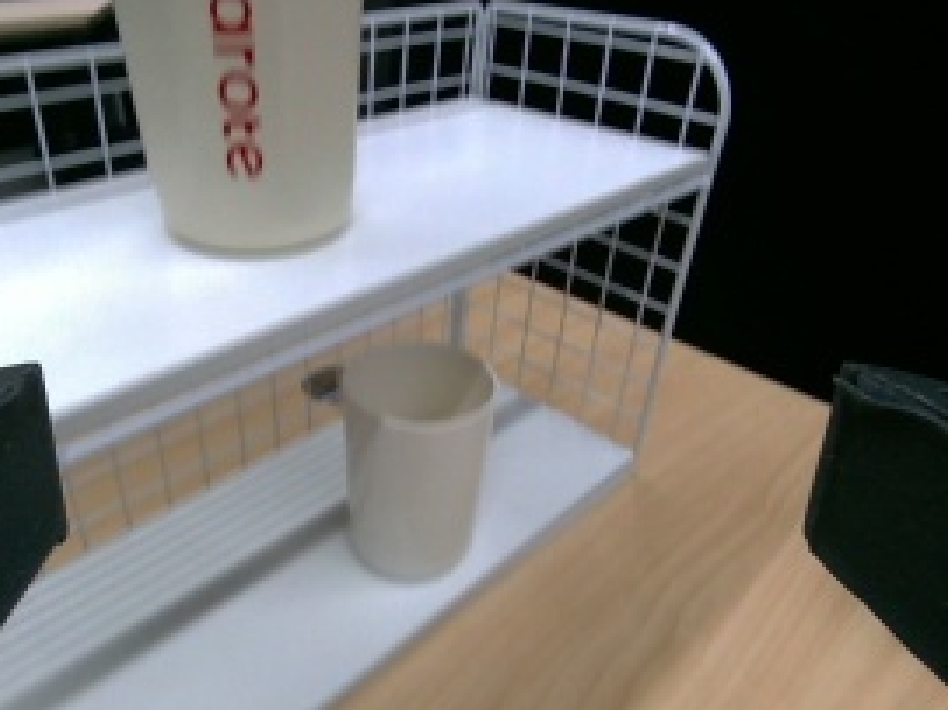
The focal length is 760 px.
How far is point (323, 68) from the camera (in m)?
0.227
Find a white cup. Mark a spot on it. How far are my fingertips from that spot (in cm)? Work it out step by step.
Where the fingertips would meet: pixel (449, 419), depth: about 11.2 cm
White cup: pixel (239, 50), depth: about 21.5 cm
Ahead = object depth - fingertip depth = 21.5 - 11.2 = 10.3 cm
Right of the fingertips: about -5.0 cm
Down from the fingertips: about -10.3 cm
Straight-line distance = sqrt(ahead^2 + right^2 + down^2) = sqrt(10.3^2 + (-5.0)^2 + (-10.3)^2) = 15.4 cm
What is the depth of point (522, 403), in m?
0.513
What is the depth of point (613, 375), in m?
0.577
